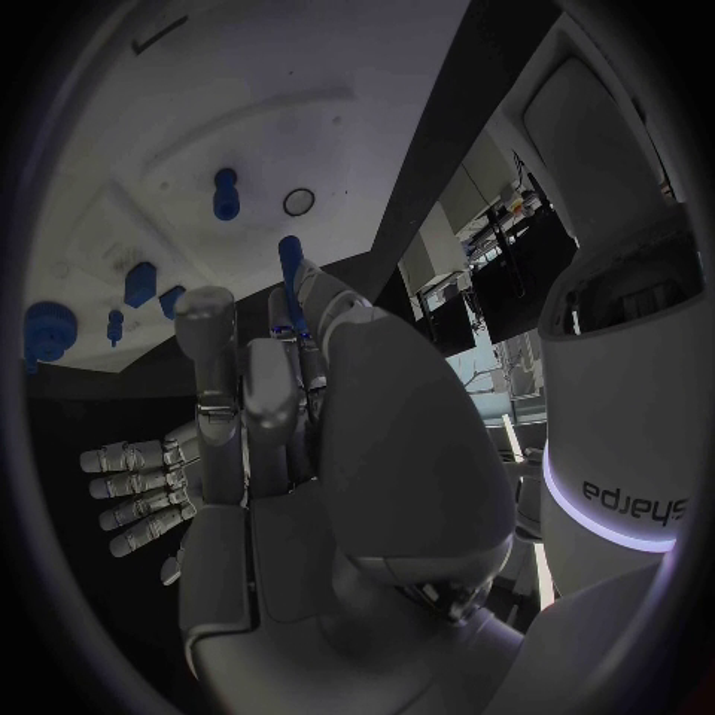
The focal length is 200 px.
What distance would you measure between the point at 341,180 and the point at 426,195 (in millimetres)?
108

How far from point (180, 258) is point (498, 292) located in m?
1.207

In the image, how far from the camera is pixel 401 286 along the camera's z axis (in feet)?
4.651

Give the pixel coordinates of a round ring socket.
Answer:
(298, 201)

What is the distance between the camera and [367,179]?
130 millimetres

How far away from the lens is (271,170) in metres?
0.088

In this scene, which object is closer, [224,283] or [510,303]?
[224,283]

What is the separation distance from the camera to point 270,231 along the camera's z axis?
0.133m

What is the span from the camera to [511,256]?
28.30 inches

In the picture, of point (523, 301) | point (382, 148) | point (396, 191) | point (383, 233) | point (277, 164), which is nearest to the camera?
point (277, 164)

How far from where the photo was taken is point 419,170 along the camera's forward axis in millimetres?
139

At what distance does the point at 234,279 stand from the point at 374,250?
17.1 cm

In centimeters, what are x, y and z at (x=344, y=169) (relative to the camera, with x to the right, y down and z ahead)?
(-0.5, -10.0, 11.1)

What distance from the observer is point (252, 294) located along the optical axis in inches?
8.22

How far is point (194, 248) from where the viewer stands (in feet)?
0.349

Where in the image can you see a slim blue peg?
[291, 274]

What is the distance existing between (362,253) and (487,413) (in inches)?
164.90

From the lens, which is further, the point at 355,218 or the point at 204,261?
the point at 355,218

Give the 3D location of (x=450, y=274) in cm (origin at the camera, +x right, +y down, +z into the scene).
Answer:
(77.9, -51.9, 142.4)
